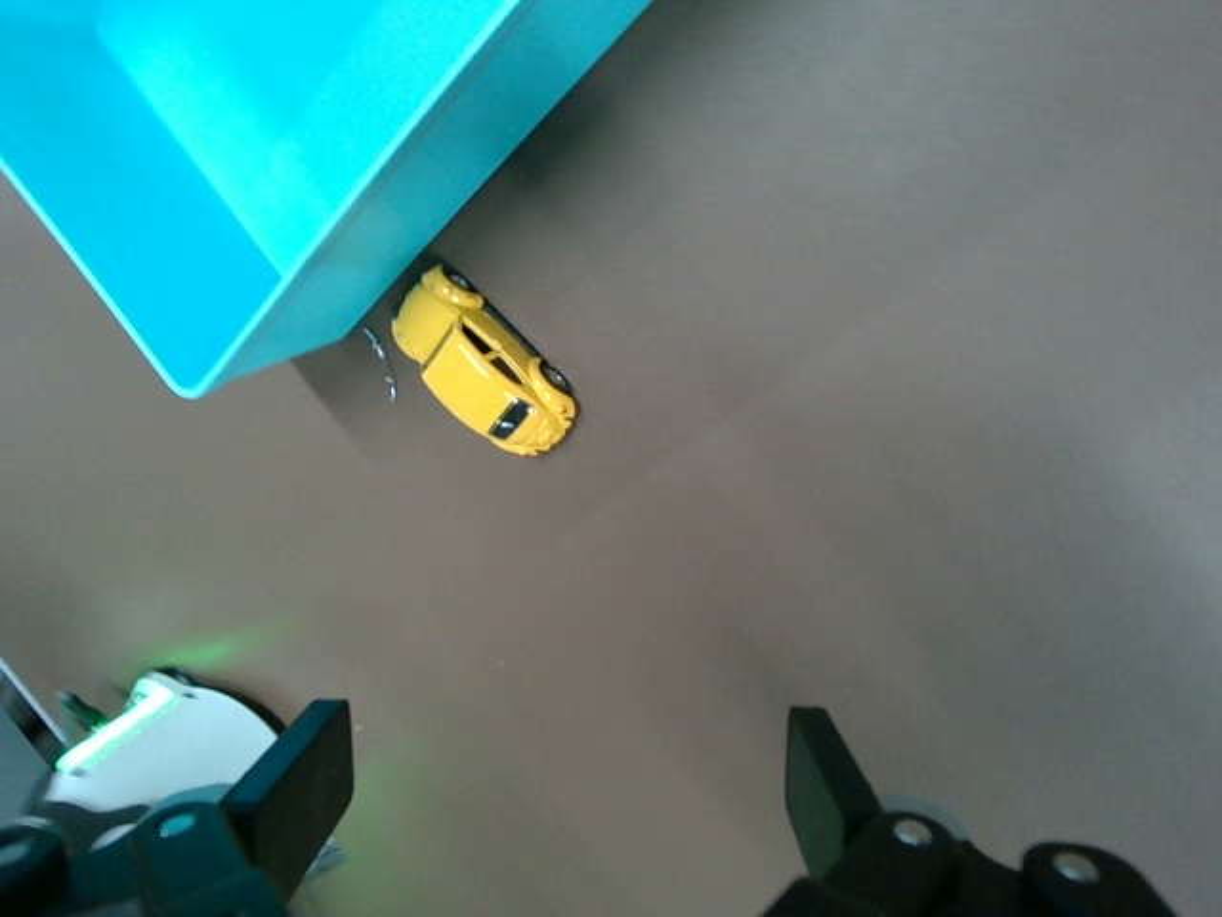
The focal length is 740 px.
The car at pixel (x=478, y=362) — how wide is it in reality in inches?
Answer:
About 2.1 inches.
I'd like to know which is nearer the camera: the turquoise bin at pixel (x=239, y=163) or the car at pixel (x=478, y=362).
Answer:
The car.
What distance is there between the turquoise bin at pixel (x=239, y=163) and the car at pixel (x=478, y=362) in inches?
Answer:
About 7.6 inches.
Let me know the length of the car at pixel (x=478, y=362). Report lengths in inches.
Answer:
About 4.2 inches.
